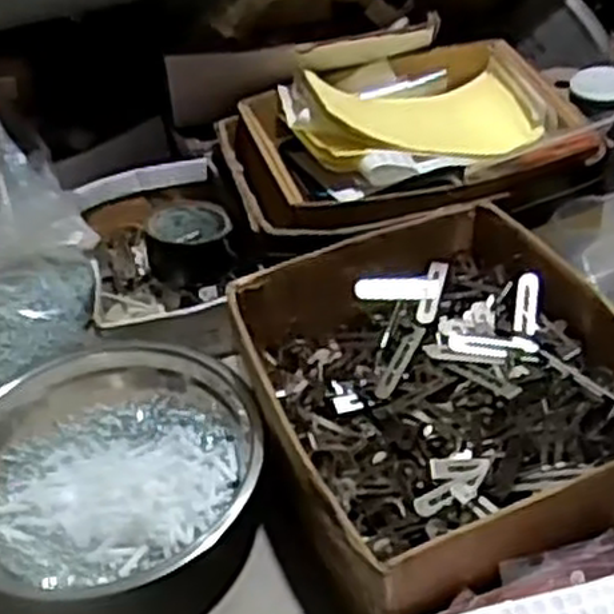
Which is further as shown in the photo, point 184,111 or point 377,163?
point 184,111

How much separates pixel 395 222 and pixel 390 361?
0.125 m

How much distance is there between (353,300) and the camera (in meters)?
0.826

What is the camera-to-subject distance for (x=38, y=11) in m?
0.917

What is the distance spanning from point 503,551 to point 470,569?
0.023 meters

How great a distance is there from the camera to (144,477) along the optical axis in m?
0.712

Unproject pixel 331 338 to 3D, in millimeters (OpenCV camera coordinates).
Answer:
(22, 28, 834)

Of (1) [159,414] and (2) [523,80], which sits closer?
(1) [159,414]

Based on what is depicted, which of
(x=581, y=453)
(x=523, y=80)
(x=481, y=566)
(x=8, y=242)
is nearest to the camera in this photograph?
(x=481, y=566)

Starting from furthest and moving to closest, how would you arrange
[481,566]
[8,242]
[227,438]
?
[8,242] > [227,438] > [481,566]

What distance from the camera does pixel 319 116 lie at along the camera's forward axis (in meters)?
0.895

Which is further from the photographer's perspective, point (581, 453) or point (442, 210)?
point (442, 210)

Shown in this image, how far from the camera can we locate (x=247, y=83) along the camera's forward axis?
0.968m

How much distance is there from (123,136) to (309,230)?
0.272 m

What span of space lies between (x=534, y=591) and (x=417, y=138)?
520mm

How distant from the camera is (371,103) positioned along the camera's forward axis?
1.017m

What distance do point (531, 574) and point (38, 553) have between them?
36.4cm

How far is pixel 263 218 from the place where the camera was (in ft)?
2.827

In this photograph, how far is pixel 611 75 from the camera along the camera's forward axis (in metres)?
0.933

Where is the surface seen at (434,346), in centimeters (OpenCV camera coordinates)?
(10.1, 3.1, 75.7)

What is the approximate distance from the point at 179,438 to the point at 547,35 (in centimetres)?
61.2

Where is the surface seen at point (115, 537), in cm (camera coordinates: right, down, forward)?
(-14.0, 16.8, 68.7)

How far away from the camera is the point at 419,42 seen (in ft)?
3.265
